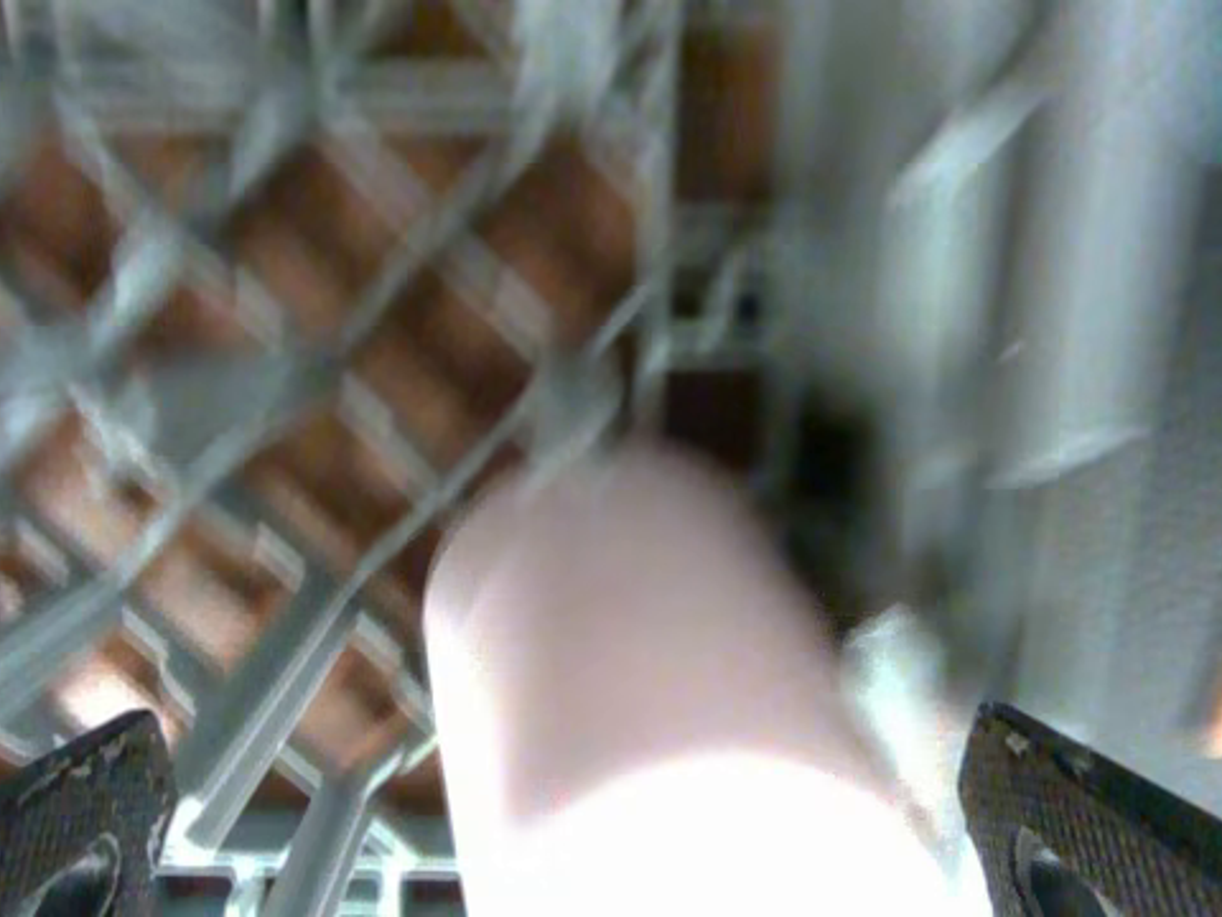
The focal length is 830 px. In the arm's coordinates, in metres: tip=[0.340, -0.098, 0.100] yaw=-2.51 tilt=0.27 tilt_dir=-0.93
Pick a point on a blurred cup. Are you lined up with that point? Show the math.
Blurred cup: at (645, 689)
Spot straight below the gripper: (566, 687)
Error right in the picture ~ 0.011 m
Error up in the picture ~ 0.001 m
Picture right, in the arm's axes = (cos(yaw), sin(yaw)) = (cos(-2.51), sin(-2.51)) = (-0.807, -0.590)
Picture up, in the arm's axes = (-sin(yaw), cos(yaw)) = (0.590, -0.807)
Move = error right * picture right + error up * picture up = 0.011 * (-0.807, -0.590) + 0.001 * (0.590, -0.807) = (-0.008, -0.007) m
Target = tip + move = (0.340, -0.098) + (-0.008, -0.007) = (0.332, -0.105) m
Length of the move = sqrt((-0.008)**2 + (-0.007)**2) = 0.011 m
Lined up (within 0.02 m)? 0.011 < 0.02, so yes
